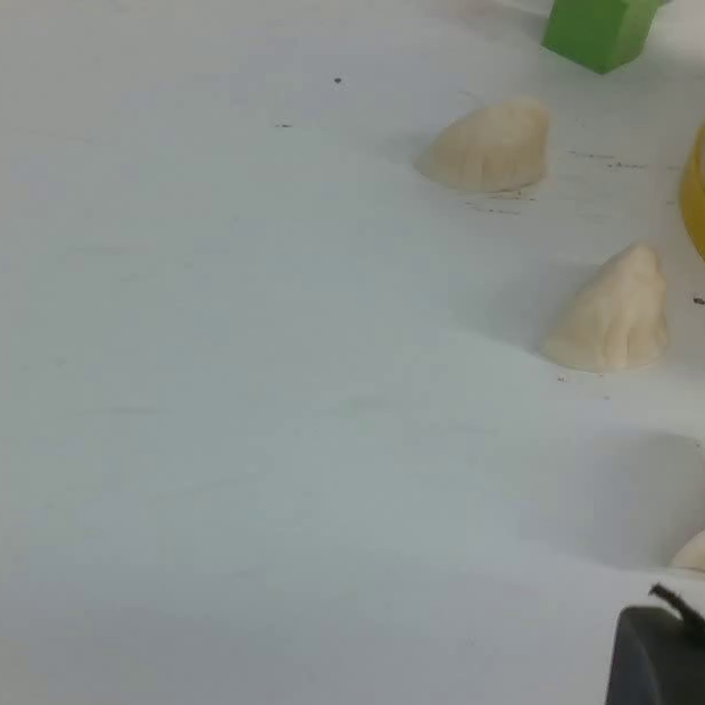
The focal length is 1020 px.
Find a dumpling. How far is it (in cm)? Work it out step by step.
Pixel: (607, 337)
Endpoints: (584, 290), (658, 354)
Size in the image = √((658 − 584)² + (354 − 290)²) = 98 px
True size ≈ 3.1 cm
Distance from the camera = focal length × true size ÷ size in the image = 1020 × 3.1 ÷ 98 = 32.3 cm
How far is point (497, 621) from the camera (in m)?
0.247
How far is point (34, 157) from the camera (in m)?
0.362
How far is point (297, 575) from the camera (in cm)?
24.9
